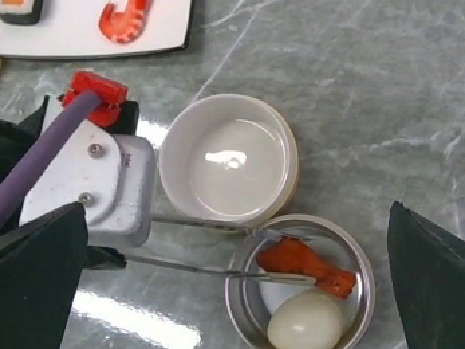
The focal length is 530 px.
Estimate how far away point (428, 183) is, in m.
0.450
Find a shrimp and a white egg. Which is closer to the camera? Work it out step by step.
Shrimp: pixel (122, 27), depth ≈ 50.6 cm
White egg: pixel (303, 329), depth ≈ 40.0 cm
Comparison: 40.0 < 50.6
Answer: white egg
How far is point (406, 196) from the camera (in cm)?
45.1
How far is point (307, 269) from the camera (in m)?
0.420
